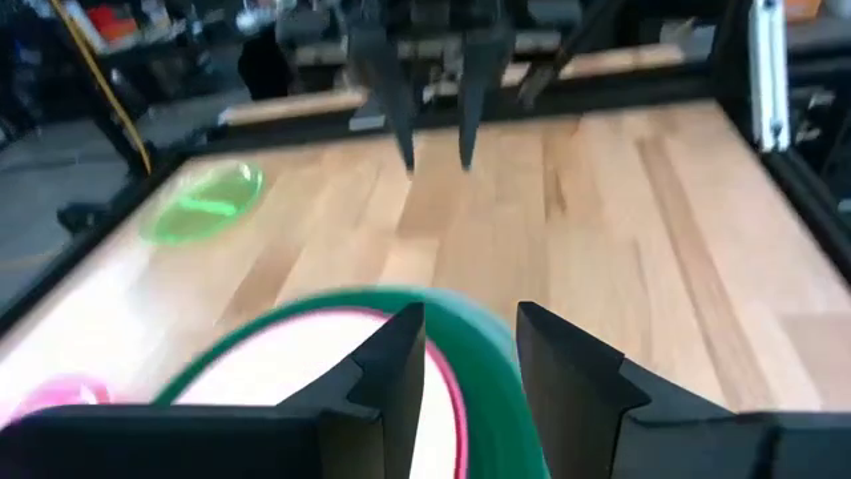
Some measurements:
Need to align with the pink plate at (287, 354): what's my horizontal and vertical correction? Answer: left: 4.2 in, down: 4.6 in
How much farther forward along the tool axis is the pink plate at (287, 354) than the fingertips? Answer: 6.1 in
